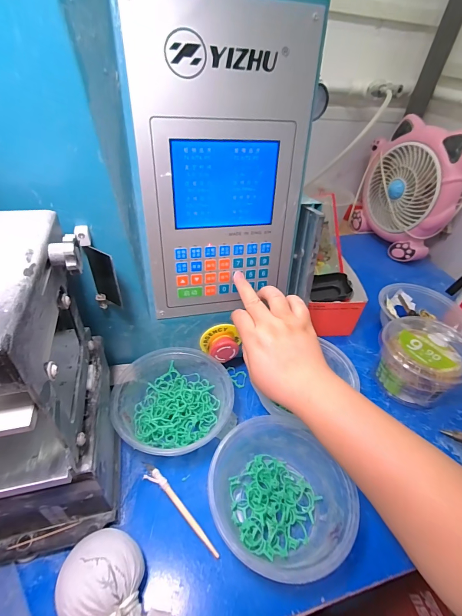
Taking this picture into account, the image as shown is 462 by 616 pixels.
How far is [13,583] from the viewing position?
0.265 meters

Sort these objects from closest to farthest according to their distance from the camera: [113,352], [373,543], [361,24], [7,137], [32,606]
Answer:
[7,137] < [32,606] < [373,543] < [113,352] < [361,24]

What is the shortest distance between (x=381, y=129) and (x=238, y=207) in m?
0.645

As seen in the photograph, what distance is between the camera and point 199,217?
0.318m

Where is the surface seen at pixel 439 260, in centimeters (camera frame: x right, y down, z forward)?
(51.3, -11.7, 75.4)

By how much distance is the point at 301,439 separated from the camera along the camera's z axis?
1.108 ft

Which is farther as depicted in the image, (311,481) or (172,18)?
(311,481)

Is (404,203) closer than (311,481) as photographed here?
No

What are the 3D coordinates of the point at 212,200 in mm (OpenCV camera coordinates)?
(-19, -109, 312)

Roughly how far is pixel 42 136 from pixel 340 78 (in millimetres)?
686

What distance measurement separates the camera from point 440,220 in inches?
24.60

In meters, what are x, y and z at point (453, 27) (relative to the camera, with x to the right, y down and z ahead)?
(0.438, -0.553, 0.605)

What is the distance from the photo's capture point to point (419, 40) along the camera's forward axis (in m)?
0.639

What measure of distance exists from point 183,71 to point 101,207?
0.425ft

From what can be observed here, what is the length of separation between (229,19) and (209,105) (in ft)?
0.194

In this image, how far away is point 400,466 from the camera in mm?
233

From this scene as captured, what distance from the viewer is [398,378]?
1.337ft

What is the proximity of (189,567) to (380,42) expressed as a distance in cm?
94.8

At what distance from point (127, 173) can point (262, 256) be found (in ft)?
0.539

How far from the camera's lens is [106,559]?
24.5cm

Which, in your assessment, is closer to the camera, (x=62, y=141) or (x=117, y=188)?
(x=62, y=141)

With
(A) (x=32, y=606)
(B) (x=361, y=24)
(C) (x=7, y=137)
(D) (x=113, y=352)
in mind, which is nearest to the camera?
(C) (x=7, y=137)

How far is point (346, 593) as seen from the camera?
279 millimetres
